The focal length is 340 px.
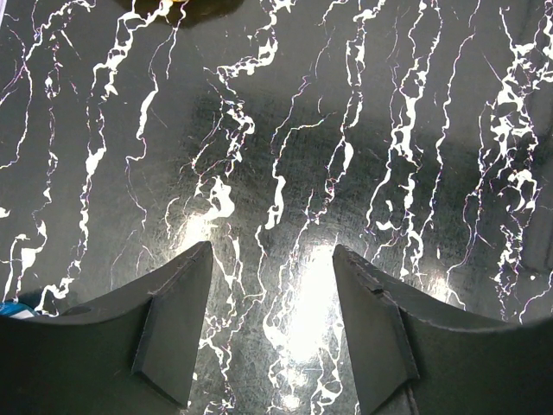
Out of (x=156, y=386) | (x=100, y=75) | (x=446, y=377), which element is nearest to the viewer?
(x=446, y=377)

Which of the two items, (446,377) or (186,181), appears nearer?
(446,377)

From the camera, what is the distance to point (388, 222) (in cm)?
33.1

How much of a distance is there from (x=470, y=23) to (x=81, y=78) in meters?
0.385

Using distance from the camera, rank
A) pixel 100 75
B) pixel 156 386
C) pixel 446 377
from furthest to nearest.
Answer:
pixel 100 75 > pixel 156 386 > pixel 446 377

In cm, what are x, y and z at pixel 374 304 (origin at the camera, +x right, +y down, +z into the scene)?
(2.7, 2.6, 9.4)

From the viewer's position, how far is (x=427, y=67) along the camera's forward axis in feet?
1.090

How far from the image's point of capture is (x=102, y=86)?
317 millimetres

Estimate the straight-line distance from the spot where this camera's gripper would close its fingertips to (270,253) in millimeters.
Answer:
178

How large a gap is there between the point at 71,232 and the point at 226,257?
14.9 centimetres

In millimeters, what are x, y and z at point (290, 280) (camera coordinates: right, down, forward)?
(13, 68, 327)

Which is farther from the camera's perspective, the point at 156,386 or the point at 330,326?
the point at 330,326

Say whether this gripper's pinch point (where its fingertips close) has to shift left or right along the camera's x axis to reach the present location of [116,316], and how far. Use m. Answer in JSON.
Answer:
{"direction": "left", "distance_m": 0.032}

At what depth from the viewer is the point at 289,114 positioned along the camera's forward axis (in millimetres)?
326

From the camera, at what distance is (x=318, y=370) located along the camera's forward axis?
329 millimetres

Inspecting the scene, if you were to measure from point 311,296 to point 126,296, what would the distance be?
0.851ft

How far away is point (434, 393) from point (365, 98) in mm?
308

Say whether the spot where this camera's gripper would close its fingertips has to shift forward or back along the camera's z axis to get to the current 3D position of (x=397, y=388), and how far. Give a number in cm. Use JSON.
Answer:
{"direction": "back", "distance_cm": 7.3}

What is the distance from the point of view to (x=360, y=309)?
110mm

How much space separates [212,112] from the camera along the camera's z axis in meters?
0.322

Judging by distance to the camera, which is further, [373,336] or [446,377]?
[373,336]

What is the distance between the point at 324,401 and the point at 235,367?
0.309 ft

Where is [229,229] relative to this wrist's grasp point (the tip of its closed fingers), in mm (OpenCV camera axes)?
(-44, -1, 174)

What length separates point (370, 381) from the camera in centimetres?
9.8

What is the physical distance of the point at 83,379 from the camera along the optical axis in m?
0.057

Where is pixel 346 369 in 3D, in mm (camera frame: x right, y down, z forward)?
(67, 157, 330)

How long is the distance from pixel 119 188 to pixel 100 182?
1.9 cm
